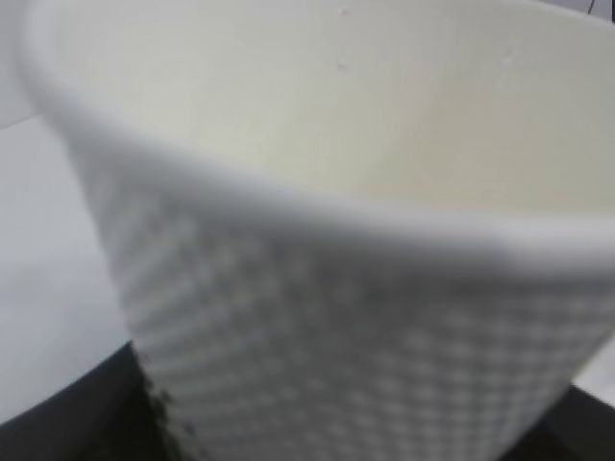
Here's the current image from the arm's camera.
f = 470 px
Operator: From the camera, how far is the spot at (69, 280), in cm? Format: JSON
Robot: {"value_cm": 22.9}
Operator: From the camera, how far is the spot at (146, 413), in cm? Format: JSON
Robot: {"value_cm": 8.2}
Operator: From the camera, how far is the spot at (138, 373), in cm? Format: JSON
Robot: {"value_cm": 8.5}
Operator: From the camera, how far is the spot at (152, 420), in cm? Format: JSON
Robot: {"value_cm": 8.3}
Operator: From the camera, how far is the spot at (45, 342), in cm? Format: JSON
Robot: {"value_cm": 19.8}
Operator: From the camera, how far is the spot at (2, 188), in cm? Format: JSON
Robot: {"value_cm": 27.4}
